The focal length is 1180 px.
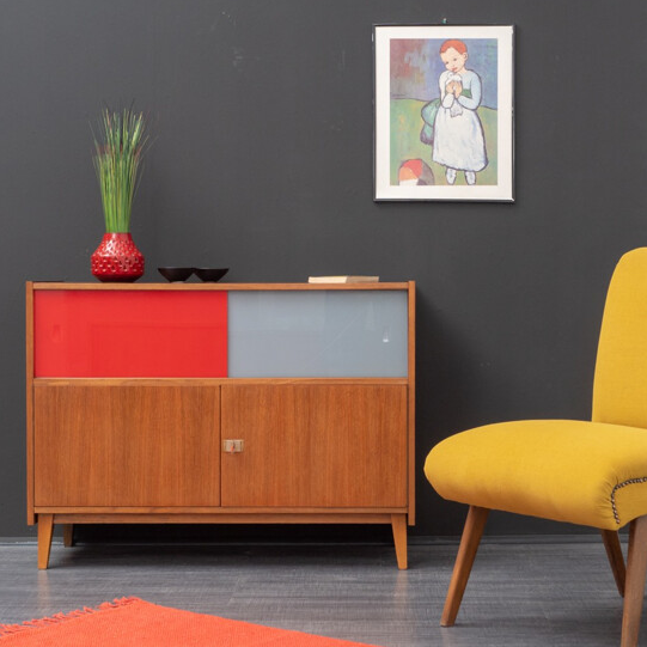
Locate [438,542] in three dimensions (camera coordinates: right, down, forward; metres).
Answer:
(0.40, 0.77, 4.09)

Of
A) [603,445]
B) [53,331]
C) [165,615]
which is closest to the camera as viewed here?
[603,445]

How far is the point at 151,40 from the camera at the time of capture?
4152 millimetres

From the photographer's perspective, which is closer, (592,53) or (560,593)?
(560,593)

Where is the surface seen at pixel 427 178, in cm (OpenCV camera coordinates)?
(36, -50, 410)

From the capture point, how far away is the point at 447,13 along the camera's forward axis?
4109 mm

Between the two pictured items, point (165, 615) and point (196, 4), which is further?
point (196, 4)

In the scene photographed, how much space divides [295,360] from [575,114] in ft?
4.36

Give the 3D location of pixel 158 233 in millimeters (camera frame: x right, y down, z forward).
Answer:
(-578, -314, 4166)

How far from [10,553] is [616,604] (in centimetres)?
203

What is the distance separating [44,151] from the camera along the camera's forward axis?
4.16 meters

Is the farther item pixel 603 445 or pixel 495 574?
pixel 495 574

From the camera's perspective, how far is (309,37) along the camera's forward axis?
414cm

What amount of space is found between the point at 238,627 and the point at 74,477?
0.99 meters

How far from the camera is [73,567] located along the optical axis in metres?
3.79

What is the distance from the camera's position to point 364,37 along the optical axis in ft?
13.5

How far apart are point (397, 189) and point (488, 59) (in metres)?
0.55

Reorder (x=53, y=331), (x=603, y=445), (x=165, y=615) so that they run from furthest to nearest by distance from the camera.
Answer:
1. (x=53, y=331)
2. (x=165, y=615)
3. (x=603, y=445)

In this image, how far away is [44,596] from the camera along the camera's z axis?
3.38m

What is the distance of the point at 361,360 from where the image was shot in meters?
3.76

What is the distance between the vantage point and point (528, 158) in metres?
4.10

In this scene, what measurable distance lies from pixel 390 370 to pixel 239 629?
110 cm

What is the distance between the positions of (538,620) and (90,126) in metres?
2.30
